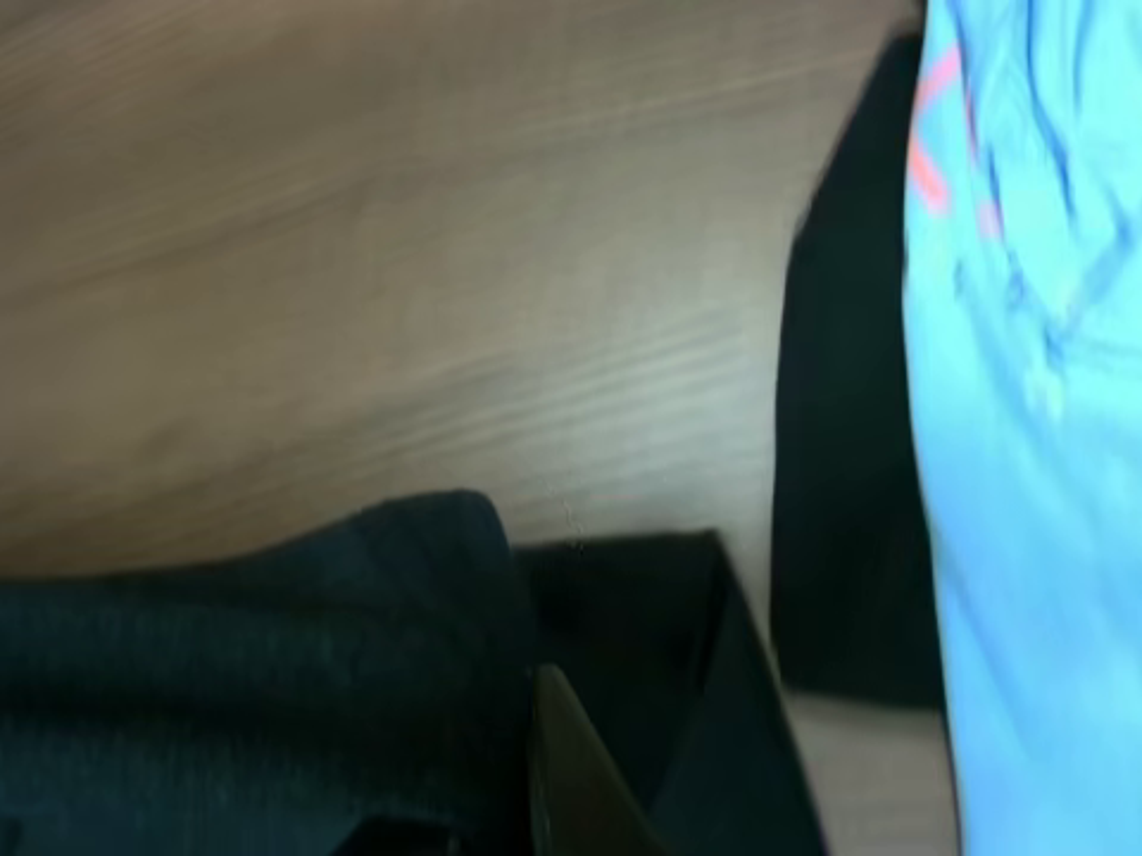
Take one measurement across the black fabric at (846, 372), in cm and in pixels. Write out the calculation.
Real size: about 20.7 cm
Edges: (838, 146), (858, 699)
Apparent size = sqrt((858 - 838)^2 + (699 - 146)^2) = 553 px
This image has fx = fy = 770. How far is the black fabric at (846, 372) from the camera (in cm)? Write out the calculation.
Depth = focal length * real size / apparent size = 770 * 20.7 / 553 = 28.8 cm
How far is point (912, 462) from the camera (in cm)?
27.7
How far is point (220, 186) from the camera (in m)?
0.381
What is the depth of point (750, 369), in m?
0.302
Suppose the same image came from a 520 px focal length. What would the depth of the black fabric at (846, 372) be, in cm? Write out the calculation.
Depth = focal length * real size / apparent size = 520 * 20.7 / 553 = 19.5 cm
